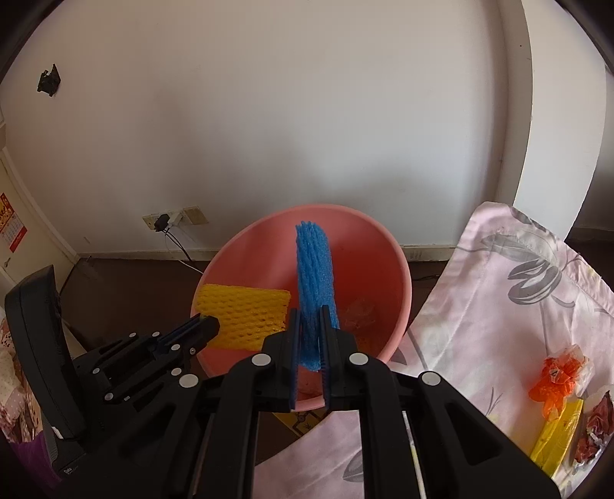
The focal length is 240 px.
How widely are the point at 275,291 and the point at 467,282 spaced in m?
0.18

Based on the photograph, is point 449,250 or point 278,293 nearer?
point 278,293

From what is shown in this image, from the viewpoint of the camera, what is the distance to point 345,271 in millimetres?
317

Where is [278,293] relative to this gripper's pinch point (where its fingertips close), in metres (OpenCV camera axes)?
(-0.027, 0.000, 0.076)

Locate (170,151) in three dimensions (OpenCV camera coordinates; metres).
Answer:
(-0.450, -0.332, 0.627)

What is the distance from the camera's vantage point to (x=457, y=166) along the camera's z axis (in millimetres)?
477

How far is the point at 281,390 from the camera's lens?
0.221 ft

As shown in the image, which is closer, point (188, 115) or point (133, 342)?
point (133, 342)

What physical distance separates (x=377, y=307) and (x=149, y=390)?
0.945ft

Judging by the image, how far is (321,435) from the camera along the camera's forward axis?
0.14 meters

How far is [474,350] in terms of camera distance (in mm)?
153

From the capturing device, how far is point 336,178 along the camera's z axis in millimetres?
609

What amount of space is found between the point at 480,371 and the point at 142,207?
4.081ft

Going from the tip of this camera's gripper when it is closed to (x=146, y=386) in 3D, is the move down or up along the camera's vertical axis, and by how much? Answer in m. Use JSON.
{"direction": "down", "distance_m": 0.040}

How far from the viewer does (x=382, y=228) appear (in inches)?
8.72

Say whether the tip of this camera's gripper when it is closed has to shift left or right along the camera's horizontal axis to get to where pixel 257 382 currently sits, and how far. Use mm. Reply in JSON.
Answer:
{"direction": "left", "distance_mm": 18}

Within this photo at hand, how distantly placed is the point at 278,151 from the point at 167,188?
49.8 centimetres

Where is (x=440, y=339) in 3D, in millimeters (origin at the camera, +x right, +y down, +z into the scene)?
(112, 74, 168)

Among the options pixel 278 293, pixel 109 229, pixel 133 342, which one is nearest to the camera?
pixel 133 342

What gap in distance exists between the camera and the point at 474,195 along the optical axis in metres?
0.52

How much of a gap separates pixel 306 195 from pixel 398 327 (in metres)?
0.57

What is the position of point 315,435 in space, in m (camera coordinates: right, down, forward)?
(0.006, 0.142, 0.143)

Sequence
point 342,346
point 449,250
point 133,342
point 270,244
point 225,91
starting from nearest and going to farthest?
point 342,346, point 133,342, point 270,244, point 225,91, point 449,250

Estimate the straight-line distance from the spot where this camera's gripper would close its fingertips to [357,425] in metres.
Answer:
0.10

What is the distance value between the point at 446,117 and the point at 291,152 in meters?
0.39

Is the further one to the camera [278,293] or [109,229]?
[109,229]

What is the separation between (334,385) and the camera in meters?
0.07
